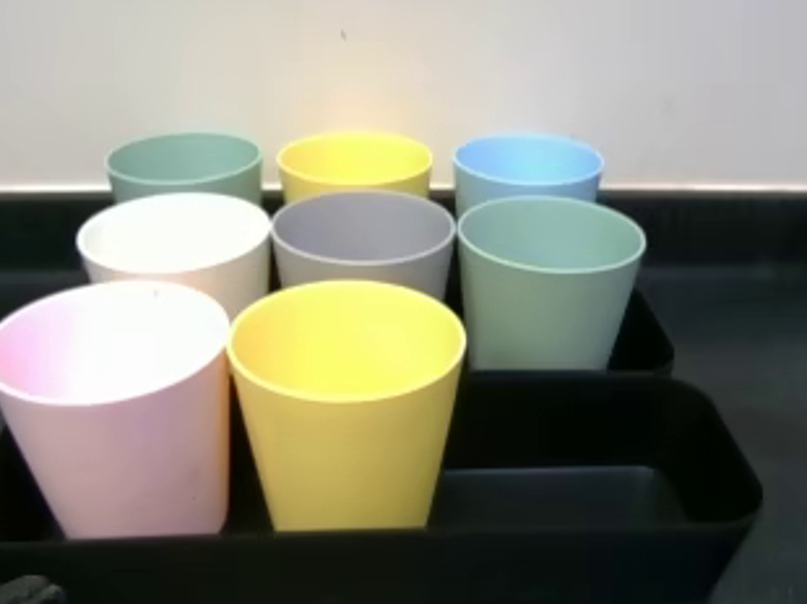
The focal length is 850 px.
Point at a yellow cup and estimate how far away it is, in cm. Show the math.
Pixel: (344, 350)
Edge pixels: (344, 281), (351, 526)
Size in the image = sqrt((351 - 344)^2 + (526 - 281)^2) = 245 px
True size ≈ 8.4 cm
Depth = focal length * true size / size in the image = 850 * 8.4 / 245 = 29.1 cm
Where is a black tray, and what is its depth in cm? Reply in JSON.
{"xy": [597, 498], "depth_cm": 33.5}
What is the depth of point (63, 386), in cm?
28.6
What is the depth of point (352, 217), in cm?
37.0
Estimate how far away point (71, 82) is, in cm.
45.0
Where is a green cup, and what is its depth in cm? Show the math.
Pixel: (545, 246)
Edge pixels: (464, 282), (633, 282)
Size in the image = 633 - 464 = 169 px
True size ≈ 6.6 cm
Depth = focal length * true size / size in the image = 850 * 6.6 / 169 = 33.2 cm
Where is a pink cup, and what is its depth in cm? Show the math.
Pixel: (100, 360)
Edge pixels: (104, 285), (104, 537)
Size in the image = 537 - 285 = 252 px
True size ≈ 8.6 cm
Depth = focal length * true size / size in the image = 850 * 8.6 / 252 = 29.0 cm
